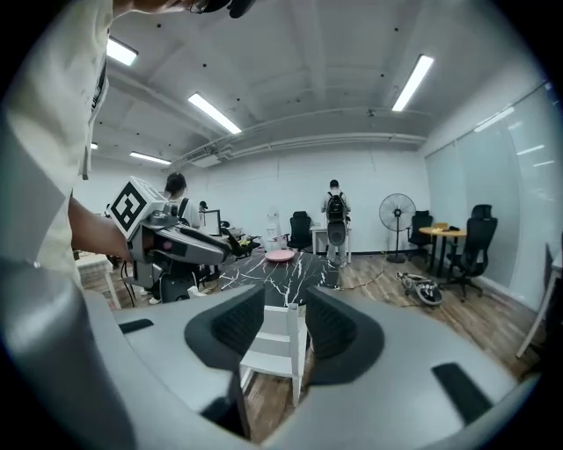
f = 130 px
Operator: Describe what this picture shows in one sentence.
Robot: A wide-angle view past a gripper's jaws shows a bright office-like room with a white chair, a dark marble-patterned table holding a pink round object, office chairs, a large standing fan, and people in the room.
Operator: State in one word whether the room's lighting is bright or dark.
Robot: Bright
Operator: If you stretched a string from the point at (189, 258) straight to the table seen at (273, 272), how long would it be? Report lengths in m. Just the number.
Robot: 0.72
